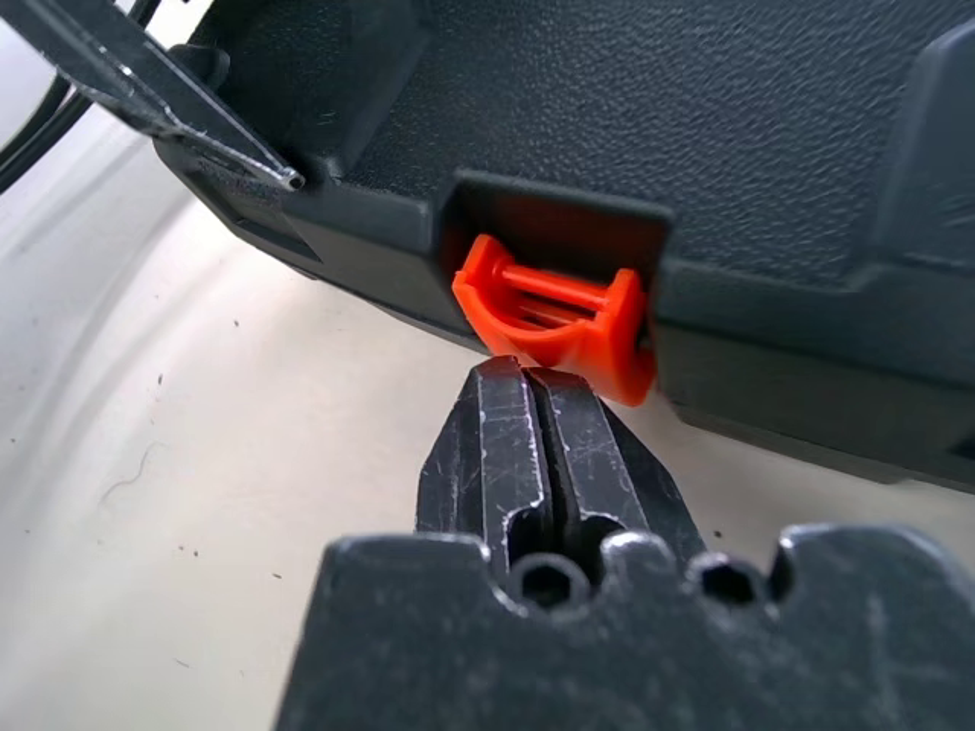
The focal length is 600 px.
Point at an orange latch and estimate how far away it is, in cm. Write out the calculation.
Pixel: (556, 312)
Edge pixels: (457, 271), (639, 341)
Span in the image = sqrt((639 - 457)^2 + (341 - 271)^2) = 195 px
Physical span: about 3.0 cm
Distance from the camera = focal length * physical span / span in the image = 600 * 3.0 / 195 = 9.2 cm
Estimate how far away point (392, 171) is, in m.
0.096
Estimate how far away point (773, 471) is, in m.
0.108
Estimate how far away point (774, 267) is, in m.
0.068
